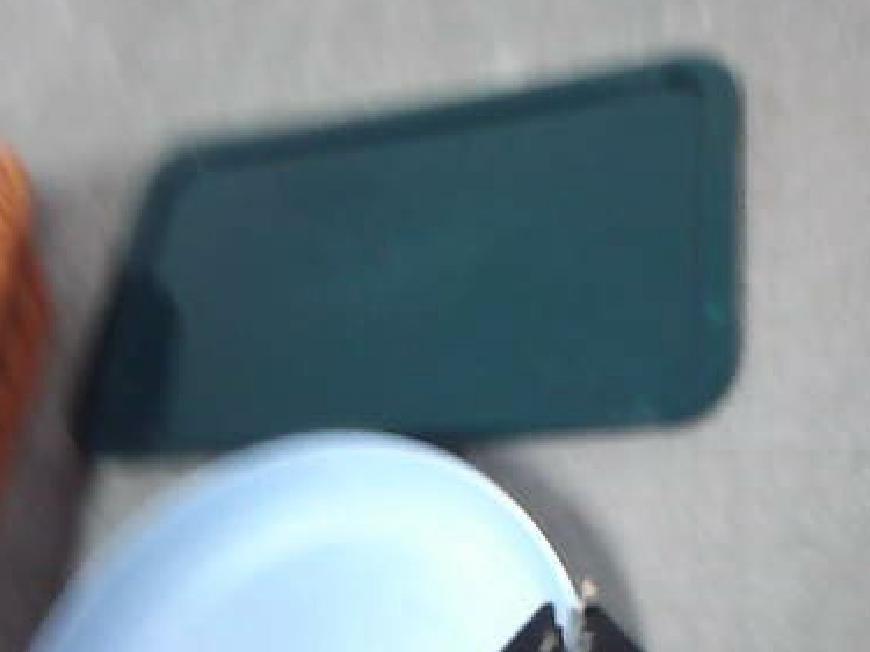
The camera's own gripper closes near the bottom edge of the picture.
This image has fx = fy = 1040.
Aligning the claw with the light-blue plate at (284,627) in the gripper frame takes 97 millimeters to the left and 121 millimeters down.
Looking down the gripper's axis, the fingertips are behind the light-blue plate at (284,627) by 195 millimeters.
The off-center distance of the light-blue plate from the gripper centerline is 97 millimeters to the left.
